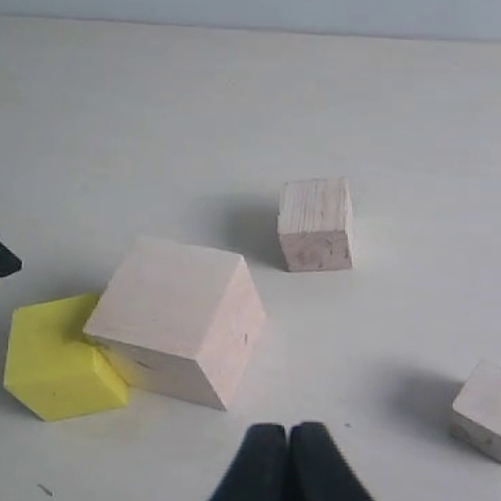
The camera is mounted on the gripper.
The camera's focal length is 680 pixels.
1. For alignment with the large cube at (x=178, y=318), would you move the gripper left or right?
Left.
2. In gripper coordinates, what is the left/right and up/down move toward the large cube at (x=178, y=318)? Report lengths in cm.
Left: 6.0 cm, down: 9.1 cm.
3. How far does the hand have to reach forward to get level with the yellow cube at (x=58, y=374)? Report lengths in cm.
About 28.8 cm.
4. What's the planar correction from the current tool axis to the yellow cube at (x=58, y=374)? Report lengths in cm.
Left: 13.8 cm, down: 13.1 cm.
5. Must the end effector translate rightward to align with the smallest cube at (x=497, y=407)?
Yes.
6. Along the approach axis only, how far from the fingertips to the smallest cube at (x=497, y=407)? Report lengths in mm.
About 237 mm.
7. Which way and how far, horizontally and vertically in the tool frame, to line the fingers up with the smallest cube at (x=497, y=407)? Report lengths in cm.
Right: 12.5 cm, down: 12.7 cm.
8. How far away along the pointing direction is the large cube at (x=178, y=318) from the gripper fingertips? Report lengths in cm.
About 28.3 cm.
